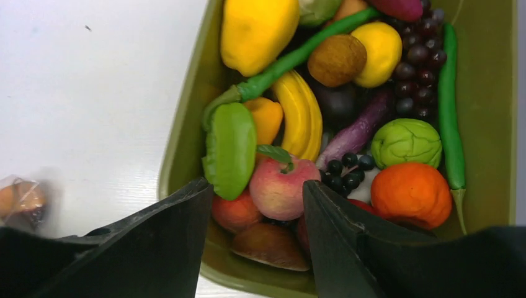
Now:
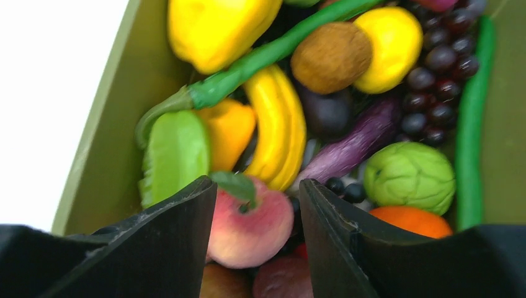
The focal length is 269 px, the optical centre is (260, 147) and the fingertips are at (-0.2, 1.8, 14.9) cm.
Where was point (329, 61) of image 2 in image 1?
[336, 60]
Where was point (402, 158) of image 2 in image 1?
[398, 127]
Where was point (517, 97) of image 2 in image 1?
[475, 74]
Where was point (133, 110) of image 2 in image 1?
[197, 106]
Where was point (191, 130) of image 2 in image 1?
[242, 115]
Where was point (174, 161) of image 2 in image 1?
[231, 138]
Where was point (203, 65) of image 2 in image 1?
[246, 69]
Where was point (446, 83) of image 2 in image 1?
[424, 72]
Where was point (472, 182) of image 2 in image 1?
[453, 139]
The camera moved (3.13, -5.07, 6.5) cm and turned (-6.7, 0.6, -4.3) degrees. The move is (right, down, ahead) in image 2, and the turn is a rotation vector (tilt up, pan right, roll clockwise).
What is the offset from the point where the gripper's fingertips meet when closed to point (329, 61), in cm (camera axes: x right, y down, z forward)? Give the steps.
In image 1: (336, 60)
Lens distortion: small
With the camera's turn undone = (336, 60) rotated by (6.7, -0.6, 4.3) degrees = (344, 30)
Parallax in y = 30 − 61 = -31 px
Pixels from centre = 30 − 147 = -117 px
Depth = (focal length × move down − pixels from centre × move ahead) / parallax = (269 × (-5.07) − (-117) × 6.5) / (-31) = (-1363.83 − (-760.5)) / (-31) = -603.33 / (-31) = 19.5 cm
Right of the camera = (x − centre x) × depth / focal length = (329 − 260) × 19.5 / 269 = 5.0 cm
Down from the camera = (y − centre y) × depth / focal length = (61 − 147) × 19.5 / 269 = -6.2 cm
From the fingertips = (right, down, depth) − fingertips = (5.0, -6.2, 19.5) − (-0.2, 1.8, 14.9) = (5.2, -8.0, 4.6) cm
Between the fingers? no
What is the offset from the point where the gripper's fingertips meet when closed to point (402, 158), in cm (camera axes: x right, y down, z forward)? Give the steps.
In image 1: (398, 127)
Lens distortion: small
With the camera's turn undone = (398, 127) rotated by (6.7, -0.6, 4.3) degrees = (399, 106)
Parallax in y = 106 − 158 = -52 px
Pixels from centre = 106 − 147 = -41 px
Depth = (focal length × move down − pixels from centre × move ahead) / parallax = (269 × (-5.07) − (-41) × 6.5) / (-52) = (-1363.83 − (-266.5)) / (-52) = -1097.33 / (-52) = 21.1 cm
Right of the camera = (x − centre x) × depth / focal length = (402 − 260) × 21.1 / 269 = 11.1 cm
Down from the camera = (y − centre y) × depth / focal length = (158 − 147) × 21.1 / 269 = 0.9 cm
From the fingertips = (right, down, depth) − fingertips = (11.1, 0.9, 21.1) − (-0.2, 1.8, 14.9) = (11.3, -0.9, 6.2) cm
Between the fingers? no
